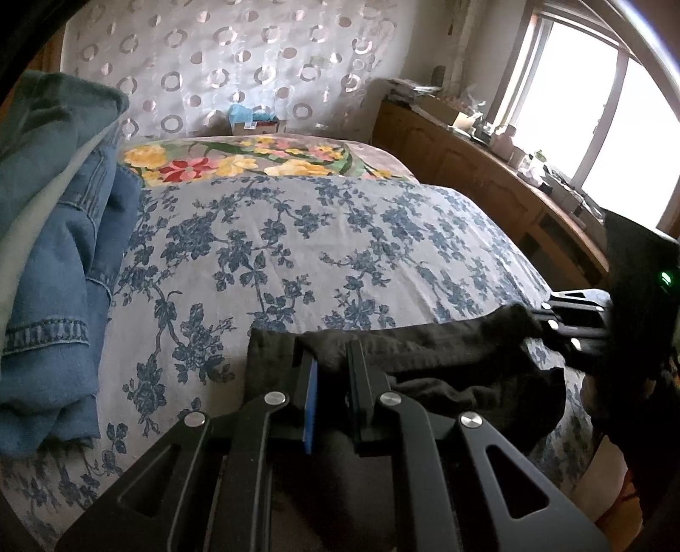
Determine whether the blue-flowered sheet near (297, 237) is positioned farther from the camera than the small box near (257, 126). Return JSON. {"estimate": false}
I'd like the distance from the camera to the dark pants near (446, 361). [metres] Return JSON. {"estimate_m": 0.155}
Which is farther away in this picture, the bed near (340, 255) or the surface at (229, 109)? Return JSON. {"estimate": "surface at (229, 109)"}
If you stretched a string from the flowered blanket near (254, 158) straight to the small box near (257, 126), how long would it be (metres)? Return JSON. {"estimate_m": 0.726}
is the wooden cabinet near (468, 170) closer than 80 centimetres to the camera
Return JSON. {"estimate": false}
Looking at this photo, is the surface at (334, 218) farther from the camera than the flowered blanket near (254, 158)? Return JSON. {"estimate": false}
